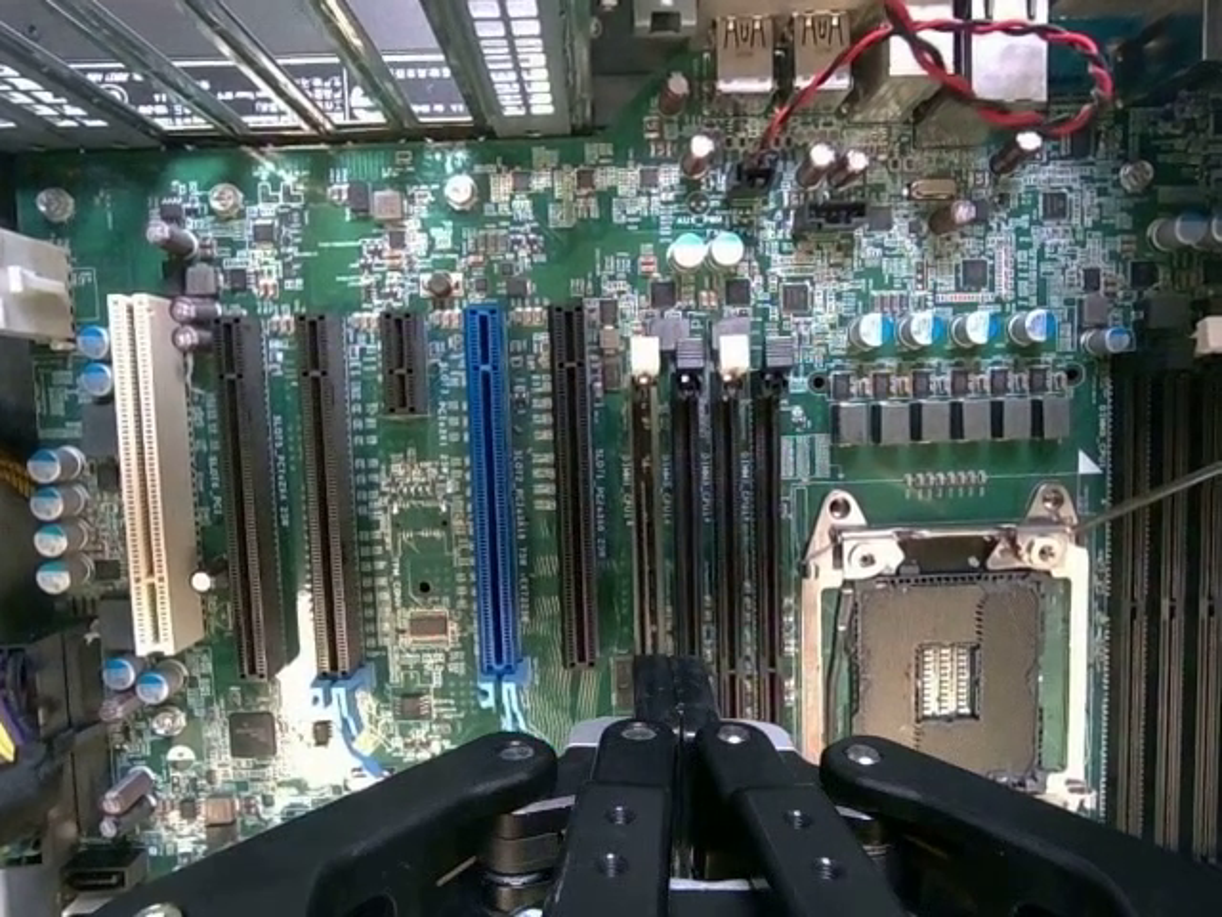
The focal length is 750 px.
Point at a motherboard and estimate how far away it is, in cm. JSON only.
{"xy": [426, 430], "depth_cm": 19.3}
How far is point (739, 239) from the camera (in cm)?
19.0
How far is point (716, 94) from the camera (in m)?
0.18
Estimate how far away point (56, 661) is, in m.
0.18
